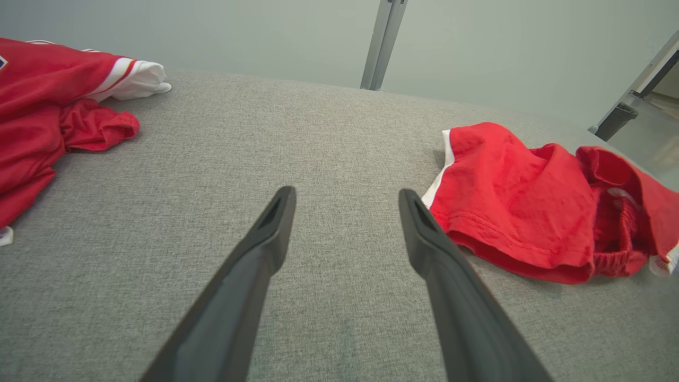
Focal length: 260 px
how much further is the spot at 313,75 than the spot at 449,261 from the cam
Answer:
0.622m
how much further is the spot at 380,135 than the spot at 59,243 from the cam
Answer:
0.152m
how much further is the spot at 622,17 than the spot at 80,328 from the cam
Answer:
0.582m
What's the depth to the spot at 436,26?
Answer:
0.669m
